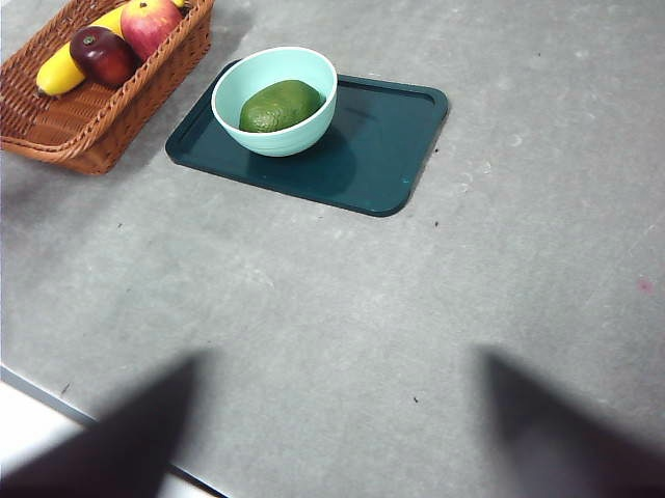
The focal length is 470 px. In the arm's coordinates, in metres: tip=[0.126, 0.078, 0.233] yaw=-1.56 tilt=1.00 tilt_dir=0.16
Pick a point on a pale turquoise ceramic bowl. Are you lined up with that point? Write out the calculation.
Pale turquoise ceramic bowl: pixel (273, 141)
Spot straight below the gripper: (412, 488)
Error right in the image: about -0.095 m
Error up in the image: about 0.266 m
Image right, in the arm's axes = (cos(yaw), sin(yaw)) = (cos(-1.56), sin(-1.56)) = (0.011, -1.000)
Image up, in the arm's axes = (-sin(yaw), cos(yaw)) = (1.000, 0.011)
Move = error right * image right + error up * image up = -0.095 * (0.011, -1.000) + 0.266 * (1.000, 0.011) = (0.265, 0.098) m
Target = tip + move = (0.126, 0.078) + (0.265, 0.098) = (0.391, 0.176) m
Length of the move = sqrt(0.265^2 + 0.098^2) = 0.283 m
Lined up (within 0.02 m)? 0.283 >= 0.02, so no
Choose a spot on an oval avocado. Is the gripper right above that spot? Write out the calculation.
Oval avocado: pixel (278, 106)
Spot straight below the gripper: (412, 488)
Error right in the image: about -0.094 m
Error up in the image: about 0.312 m
Image right, in the arm's axes = (cos(yaw), sin(yaw)) = (cos(-1.56), sin(-1.56)) = (0.011, -1.000)
Image up, in the arm's axes = (-sin(yaw), cos(yaw)) = (1.000, 0.011)
Move = error right * image right + error up * image up = -0.094 * (0.011, -1.000) + 0.312 * (1.000, 0.011) = (0.311, 0.097) m
Target = tip + move = (0.126, 0.078) + (0.311, 0.097) = (0.437, 0.175) m
Length of the move = sqrt(0.311^2 + 0.097^2) = 0.326 m
Lined up (within 0.02 m)? 0.326 >= 0.02, so no
